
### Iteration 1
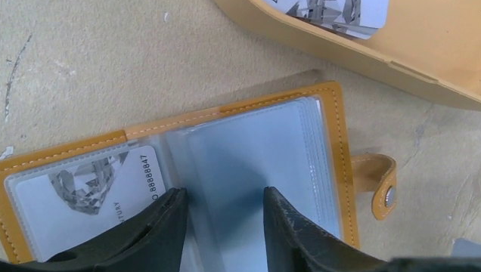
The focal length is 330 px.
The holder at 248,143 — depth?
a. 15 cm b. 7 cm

a

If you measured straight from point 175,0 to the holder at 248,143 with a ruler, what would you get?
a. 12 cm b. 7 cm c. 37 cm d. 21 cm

b

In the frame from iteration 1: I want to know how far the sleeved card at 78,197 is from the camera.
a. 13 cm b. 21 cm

a


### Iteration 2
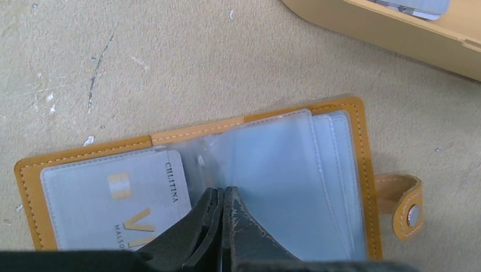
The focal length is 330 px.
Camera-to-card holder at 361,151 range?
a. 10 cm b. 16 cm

b

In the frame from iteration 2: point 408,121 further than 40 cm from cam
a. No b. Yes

a

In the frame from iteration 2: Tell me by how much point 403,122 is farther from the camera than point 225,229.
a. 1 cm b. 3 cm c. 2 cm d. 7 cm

d

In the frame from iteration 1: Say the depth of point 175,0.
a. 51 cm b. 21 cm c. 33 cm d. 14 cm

d

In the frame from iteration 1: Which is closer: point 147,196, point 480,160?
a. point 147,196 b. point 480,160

a

